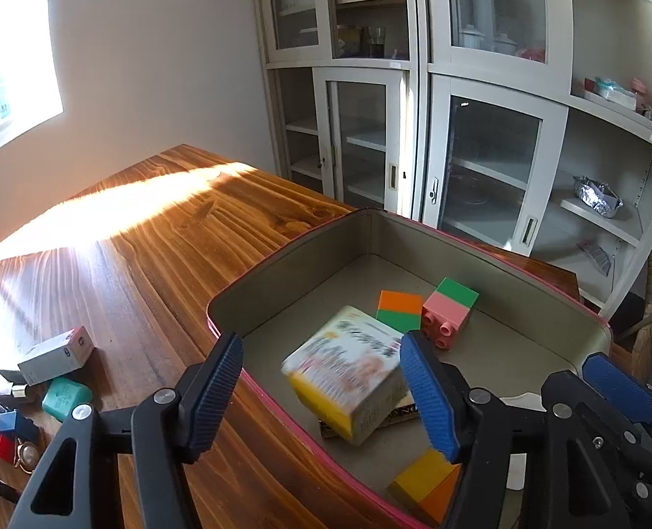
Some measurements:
is the camera less than 86 mm away from the pink-green block located at column 450, row 316 no
What's the camera depth reading for the yellow-orange block located at column 427, row 484? Answer in a sentence. The photo places the yellow-orange block located at column 427, row 484 at a depth of 113 mm.
I'm trying to tell which is farther from the camera, the wooden table located at column 135, row 243 or the orange-green block located at column 399, row 309. Answer in a sentence. Of the wooden table located at column 135, row 243 and the orange-green block located at column 399, row 309, the one farther from the camera is the wooden table.
Camera-to-spot at pixel column 72, row 342 range? Answer in a sentence. From the viewpoint of this photo, the spot at pixel column 72, row 342 is 181 mm away.
Would you say the gold-and-black packet located at column 399, row 414 is behind the spot at pixel column 150, row 24, depth-wise, from the camera's view? no
Looking at this photo, what's the depth of the pink-rimmed tin box located at column 304, row 243? Answer in a sentence. By my estimate, the pink-rimmed tin box located at column 304, row 243 is 240 mm from the camera.
how much deeper in the frame is the printed white-and-yellow carton located at column 346, row 374 than the spot at pixel column 422, row 408
Answer in a sentence. Behind the spot at pixel column 422, row 408, at a greater camera distance, sits the printed white-and-yellow carton located at column 346, row 374, by 35 mm.
